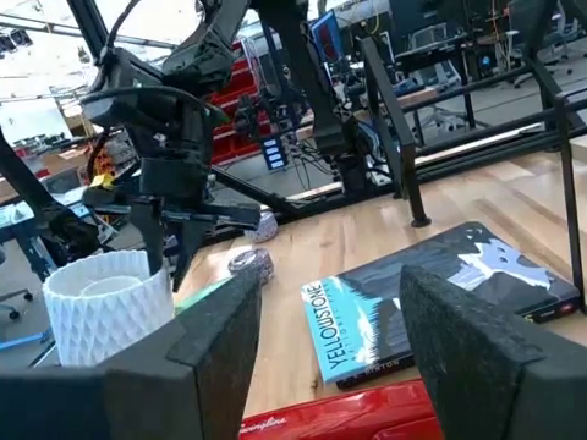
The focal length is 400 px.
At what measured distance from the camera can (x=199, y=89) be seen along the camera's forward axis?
16.93 inches

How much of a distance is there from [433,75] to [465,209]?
3496mm

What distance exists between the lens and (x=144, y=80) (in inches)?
15.46

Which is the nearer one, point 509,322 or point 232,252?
point 509,322

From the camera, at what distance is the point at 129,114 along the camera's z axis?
14.86 inches

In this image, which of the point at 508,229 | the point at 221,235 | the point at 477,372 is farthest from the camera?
the point at 221,235

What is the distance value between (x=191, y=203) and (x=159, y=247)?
55 millimetres

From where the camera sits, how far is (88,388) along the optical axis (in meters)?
0.033

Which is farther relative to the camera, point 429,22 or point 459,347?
point 429,22

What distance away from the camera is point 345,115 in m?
0.701

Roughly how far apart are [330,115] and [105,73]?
388 mm

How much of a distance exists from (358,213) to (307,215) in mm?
111

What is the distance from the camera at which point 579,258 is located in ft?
1.031

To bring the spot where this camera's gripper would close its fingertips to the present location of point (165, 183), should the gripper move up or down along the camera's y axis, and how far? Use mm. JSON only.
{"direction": "up", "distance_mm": 53}

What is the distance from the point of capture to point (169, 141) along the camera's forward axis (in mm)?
414

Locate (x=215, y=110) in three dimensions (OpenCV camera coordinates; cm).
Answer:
(-8.7, -12.2, 44.1)

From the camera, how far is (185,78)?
1.365 ft

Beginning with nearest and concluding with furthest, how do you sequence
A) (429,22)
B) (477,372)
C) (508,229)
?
1. (477,372)
2. (508,229)
3. (429,22)

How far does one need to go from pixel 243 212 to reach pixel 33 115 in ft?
16.149

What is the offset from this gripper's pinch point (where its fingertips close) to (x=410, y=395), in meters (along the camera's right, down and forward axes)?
(0.059, 0.089, 0.131)

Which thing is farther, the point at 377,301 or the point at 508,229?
the point at 508,229

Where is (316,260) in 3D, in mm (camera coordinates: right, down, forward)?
(33, 60, 577)

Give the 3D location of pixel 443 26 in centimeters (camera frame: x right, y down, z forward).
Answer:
(130.5, -168.9, 338.3)

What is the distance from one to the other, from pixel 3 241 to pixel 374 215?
2396 mm

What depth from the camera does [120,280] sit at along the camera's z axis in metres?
0.413

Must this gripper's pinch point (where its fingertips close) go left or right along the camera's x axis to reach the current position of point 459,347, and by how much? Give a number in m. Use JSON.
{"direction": "right", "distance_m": 0.020}

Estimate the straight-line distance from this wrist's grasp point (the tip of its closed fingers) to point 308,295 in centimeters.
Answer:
33.1
